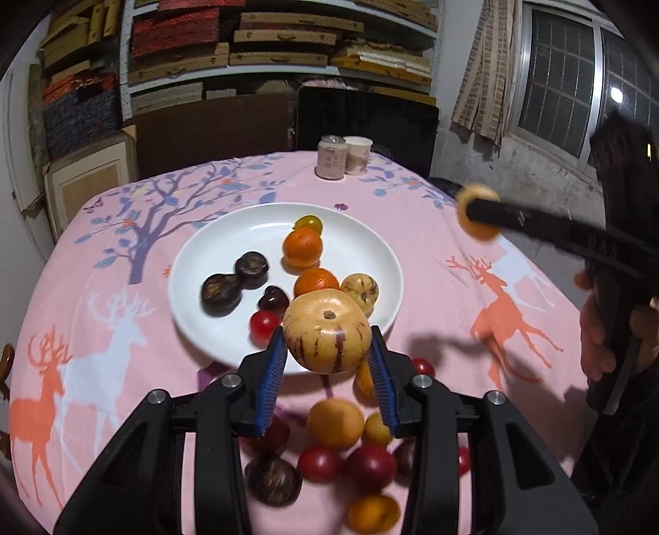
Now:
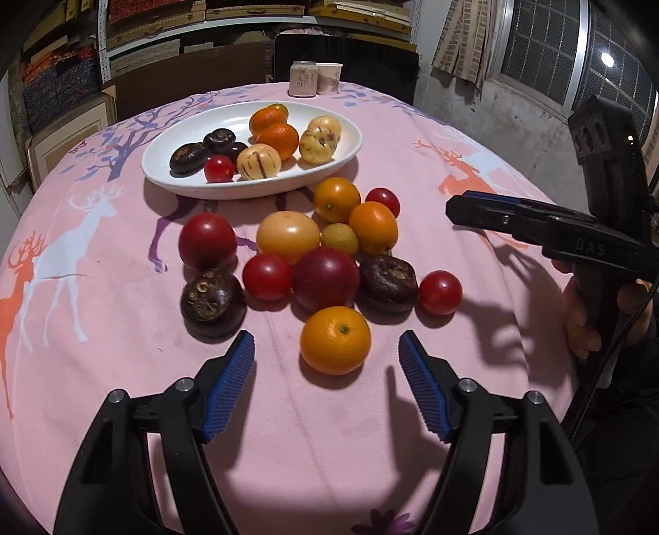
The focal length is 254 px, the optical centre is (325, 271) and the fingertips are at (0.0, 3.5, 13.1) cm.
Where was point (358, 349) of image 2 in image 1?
[390, 524]
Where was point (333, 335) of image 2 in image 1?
[374, 521]
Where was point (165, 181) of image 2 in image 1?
[197, 338]
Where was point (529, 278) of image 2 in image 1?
[543, 413]
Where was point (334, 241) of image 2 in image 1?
[376, 434]
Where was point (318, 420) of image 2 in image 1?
out of view
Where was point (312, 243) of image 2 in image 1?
[357, 435]
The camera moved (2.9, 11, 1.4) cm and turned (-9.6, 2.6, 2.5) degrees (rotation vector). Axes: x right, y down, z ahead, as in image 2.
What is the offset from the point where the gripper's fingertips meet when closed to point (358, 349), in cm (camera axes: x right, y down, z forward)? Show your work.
In image 1: (390, 524)
Lens distortion: too large to triangulate
Depth ≈ 11.1 cm
Right of the camera = (x - centre x) × depth / focal length = (358 - 325) × 11.1 / 254 = 1.4 cm
Down from the camera = (y - centre y) × depth / focal length = (349 - 271) × 11.1 / 254 = 3.4 cm
From the fingertips = (right, down, depth) - fingertips = (1.4, 3.4, 11.1) - (0.0, 3.5, 13.1) = (1.4, -0.1, -2.0) cm
Between the fingers? yes
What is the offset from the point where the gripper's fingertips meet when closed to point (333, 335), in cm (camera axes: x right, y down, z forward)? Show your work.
In image 1: (374, 521)
Lens distortion: too large to triangulate
Depth ≈ 11.0 cm
Right of the camera = (x - centre x) × depth / focal length = (333 - 325) × 11.0 / 254 = 0.3 cm
Down from the camera = (y - centre y) × depth / focal length = (335 - 271) × 11.0 / 254 = 2.8 cm
From the fingertips = (right, down, depth) - fingertips = (0.3, 2.8, 11.0) - (0.0, 3.5, 13.1) = (0.3, -0.7, -2.1) cm
Between the fingers? maybe
